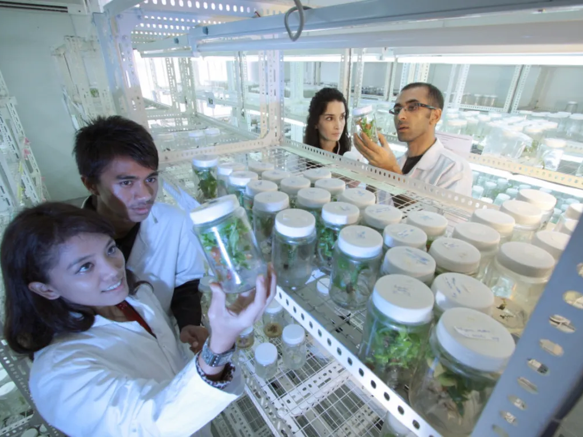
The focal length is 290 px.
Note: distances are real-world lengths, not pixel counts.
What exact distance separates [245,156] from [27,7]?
412cm

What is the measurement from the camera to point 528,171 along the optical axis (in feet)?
4.18

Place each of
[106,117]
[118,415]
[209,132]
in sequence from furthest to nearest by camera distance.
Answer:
[209,132]
[106,117]
[118,415]

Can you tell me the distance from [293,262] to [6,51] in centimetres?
517

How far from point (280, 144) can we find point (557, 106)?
3.14 meters

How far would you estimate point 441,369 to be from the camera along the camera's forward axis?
38cm

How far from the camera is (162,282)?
1227mm

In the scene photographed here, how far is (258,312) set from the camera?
0.54 meters

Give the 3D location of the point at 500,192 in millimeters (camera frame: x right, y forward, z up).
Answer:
(1418, 1900, 176)

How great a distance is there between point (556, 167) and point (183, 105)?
285 centimetres

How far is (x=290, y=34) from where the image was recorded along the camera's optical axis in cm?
54

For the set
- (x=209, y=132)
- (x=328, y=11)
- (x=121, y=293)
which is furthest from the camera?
(x=209, y=132)

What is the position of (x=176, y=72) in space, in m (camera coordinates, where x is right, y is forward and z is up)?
(-1.01, 2.57, 1.28)

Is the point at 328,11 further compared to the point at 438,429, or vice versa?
the point at 328,11

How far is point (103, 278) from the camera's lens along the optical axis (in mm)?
720

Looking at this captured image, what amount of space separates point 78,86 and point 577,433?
3.92 meters

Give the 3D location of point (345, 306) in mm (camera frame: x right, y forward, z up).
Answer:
(114, 605, -187)

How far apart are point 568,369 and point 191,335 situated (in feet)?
3.58

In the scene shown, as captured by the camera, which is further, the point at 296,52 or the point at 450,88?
the point at 450,88

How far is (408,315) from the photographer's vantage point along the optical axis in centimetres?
40

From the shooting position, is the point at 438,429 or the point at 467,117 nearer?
the point at 438,429

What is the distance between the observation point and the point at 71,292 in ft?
2.30

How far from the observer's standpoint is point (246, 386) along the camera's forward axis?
102cm
